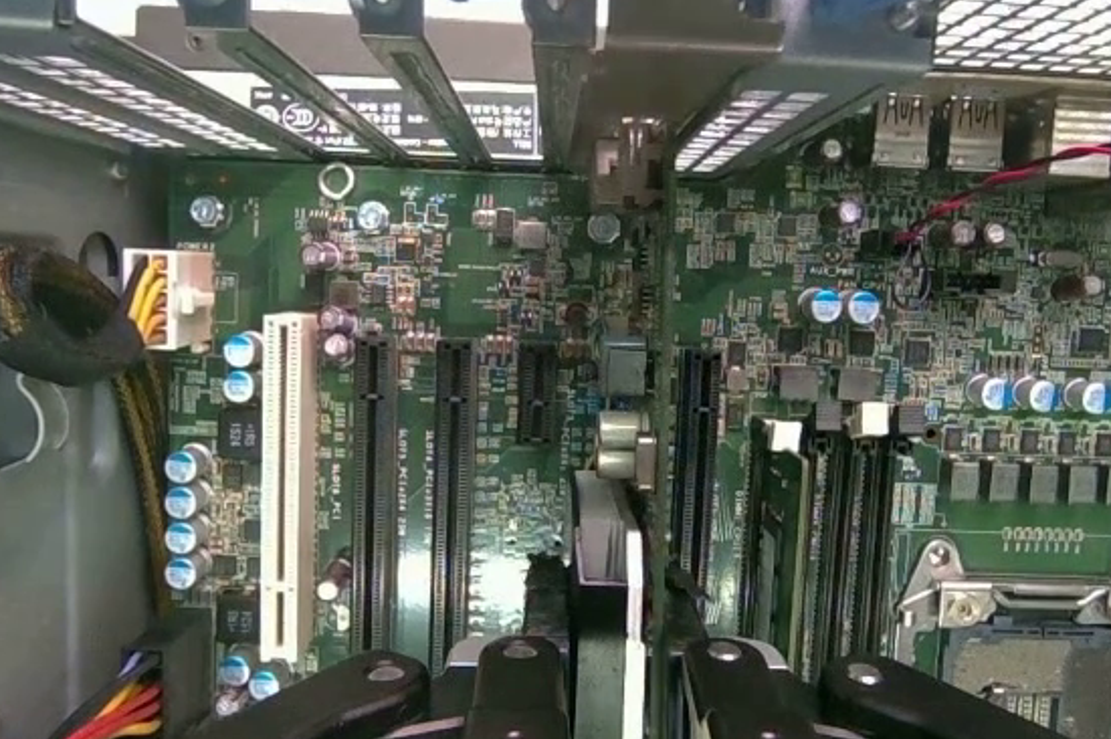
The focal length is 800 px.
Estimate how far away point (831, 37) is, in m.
0.092
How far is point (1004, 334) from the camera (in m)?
0.206
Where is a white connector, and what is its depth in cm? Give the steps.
Pixel: (291, 398)
Endpoints: (288, 313), (288, 661)
Size in the image = 661 − 313 = 348 px
Real size ≈ 8.6 cm
Distance from the camera = focal length × real size / size in the image = 800 × 8.6 / 348 = 19.8 cm
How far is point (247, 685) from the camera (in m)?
0.204
